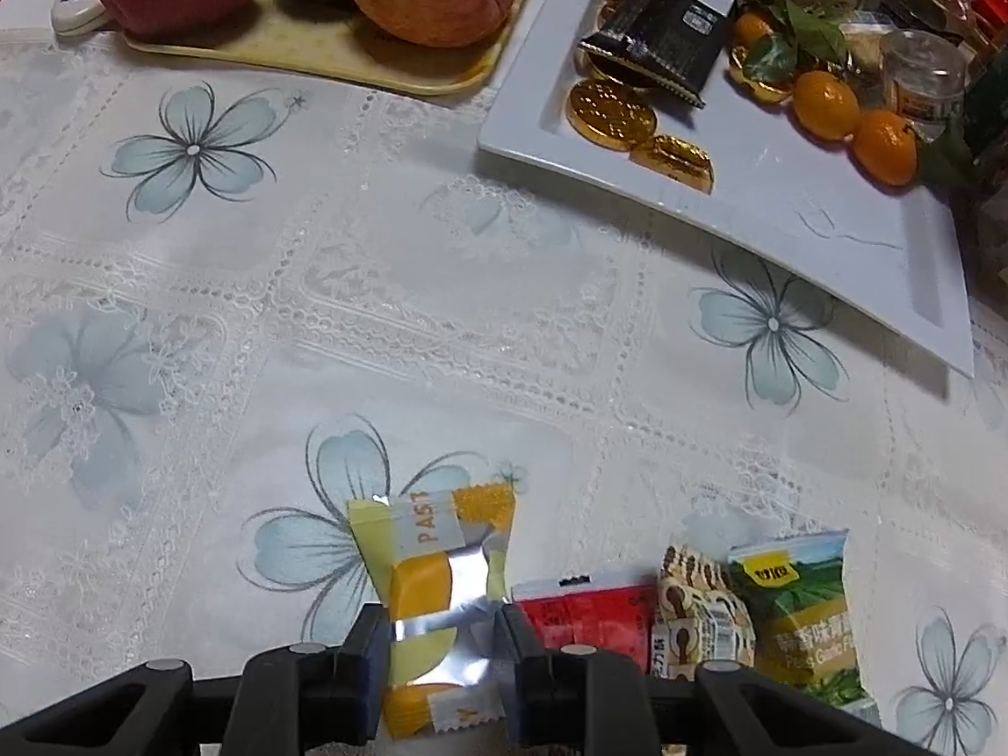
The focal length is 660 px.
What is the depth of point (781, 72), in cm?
26.2
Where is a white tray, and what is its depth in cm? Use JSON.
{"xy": [795, 201], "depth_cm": 26.1}
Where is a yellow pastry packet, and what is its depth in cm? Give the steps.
Pixel: (434, 550)
Edges: (429, 492), (464, 726)
Size in the image = √((464 − 429)² + (726 − 492)²) = 237 px
Real size ≈ 7.3 cm
Depth = focal length × real size / size in the image = 660 × 7.3 / 237 = 20.3 cm
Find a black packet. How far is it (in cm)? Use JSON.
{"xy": [667, 31], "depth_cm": 25.5}
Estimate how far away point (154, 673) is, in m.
0.09
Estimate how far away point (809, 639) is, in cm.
18.0
